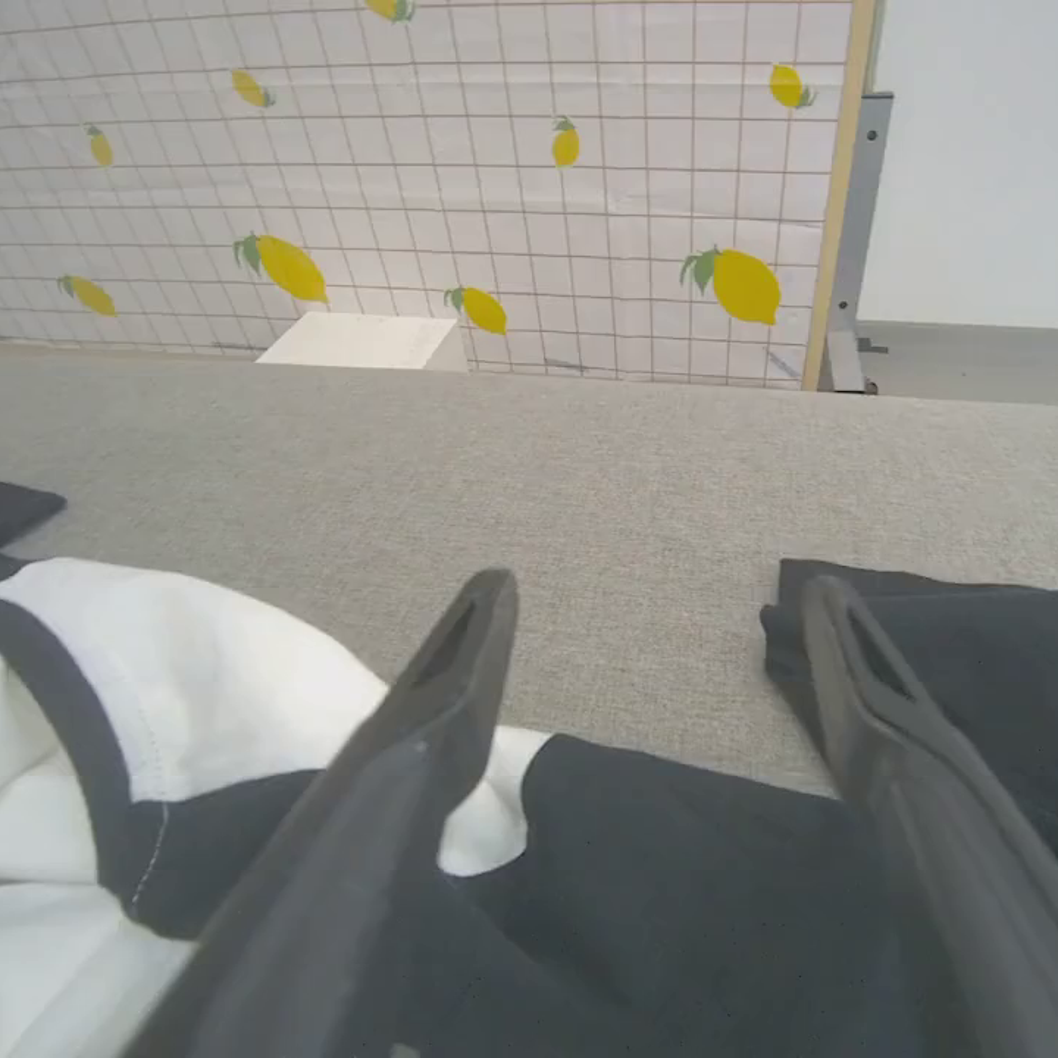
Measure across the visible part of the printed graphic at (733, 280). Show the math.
Real size ≈ 11.0 cm
Edges: (694, 254), (776, 309)
Apparent size = √((776 − 694)² + (309 − 254)²) = 99 px
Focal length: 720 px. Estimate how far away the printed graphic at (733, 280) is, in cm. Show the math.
Distance = focal length × real size / apparent size = 720 × 11.0 / 99 = 80.0 cm
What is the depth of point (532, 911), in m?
0.190
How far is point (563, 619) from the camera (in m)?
0.275
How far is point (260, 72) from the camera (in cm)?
74.0
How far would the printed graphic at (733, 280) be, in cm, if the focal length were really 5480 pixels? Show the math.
Distance = focal length × real size / apparent size = 5480 × 11.0 / 99 = 608.9 cm
